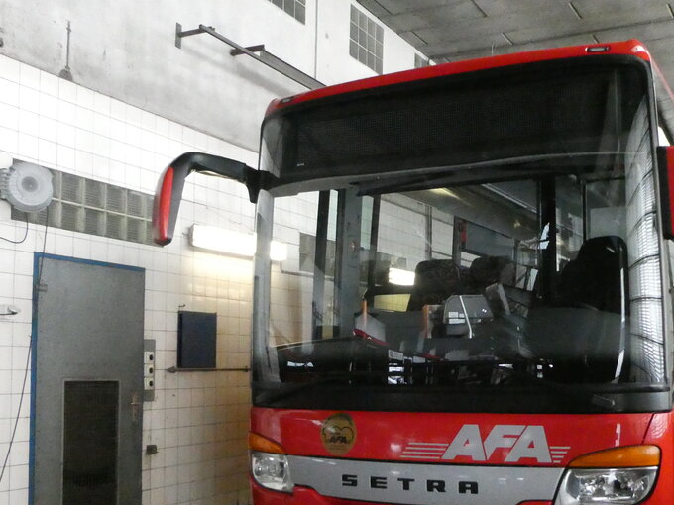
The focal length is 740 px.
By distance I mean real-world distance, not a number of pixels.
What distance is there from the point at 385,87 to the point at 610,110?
1.09 metres

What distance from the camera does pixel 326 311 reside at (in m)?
3.62

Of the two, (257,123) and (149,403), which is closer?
(149,403)

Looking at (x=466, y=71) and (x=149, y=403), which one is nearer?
(x=466, y=71)

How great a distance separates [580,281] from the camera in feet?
10.1

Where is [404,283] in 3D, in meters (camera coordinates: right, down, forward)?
(0.33, 0.15, 3.52)

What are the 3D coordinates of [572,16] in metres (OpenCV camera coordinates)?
(2.63, -2.62, 8.26)

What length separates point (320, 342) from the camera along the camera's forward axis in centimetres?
358

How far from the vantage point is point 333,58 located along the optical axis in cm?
785

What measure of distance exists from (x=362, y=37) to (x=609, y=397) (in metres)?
6.29

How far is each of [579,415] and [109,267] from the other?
3538 millimetres

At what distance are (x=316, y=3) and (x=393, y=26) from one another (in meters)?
1.49

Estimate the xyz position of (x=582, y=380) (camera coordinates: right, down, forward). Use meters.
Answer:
(1.02, 0.53, 2.95)

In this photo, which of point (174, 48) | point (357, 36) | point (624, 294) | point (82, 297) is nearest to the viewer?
point (624, 294)

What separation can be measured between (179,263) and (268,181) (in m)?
2.18

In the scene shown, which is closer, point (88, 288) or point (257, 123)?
point (88, 288)

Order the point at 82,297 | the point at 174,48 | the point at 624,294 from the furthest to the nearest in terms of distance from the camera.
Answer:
the point at 174,48
the point at 82,297
the point at 624,294

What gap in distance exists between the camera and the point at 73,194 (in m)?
5.16

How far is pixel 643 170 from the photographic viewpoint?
10.2 ft

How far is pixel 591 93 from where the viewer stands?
3245mm

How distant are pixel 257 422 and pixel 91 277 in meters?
2.01

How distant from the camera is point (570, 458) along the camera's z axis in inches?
115

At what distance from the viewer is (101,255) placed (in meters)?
5.28
